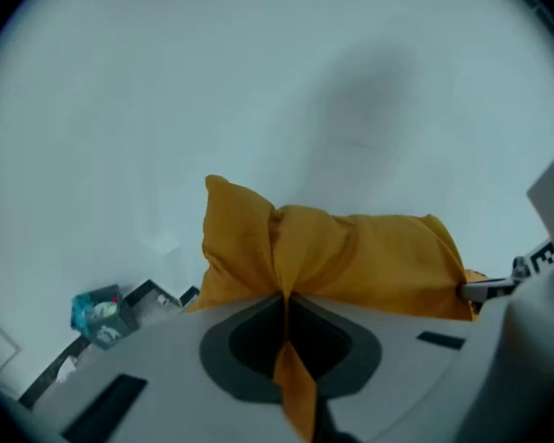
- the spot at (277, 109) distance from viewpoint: 13.8 in.
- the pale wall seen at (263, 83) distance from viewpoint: 12.9 in.
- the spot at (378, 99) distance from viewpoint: 10.6 in.
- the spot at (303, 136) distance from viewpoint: 14.3 in.
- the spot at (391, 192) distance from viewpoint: 13.7 in.
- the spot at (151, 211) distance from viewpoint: 23.5 in.
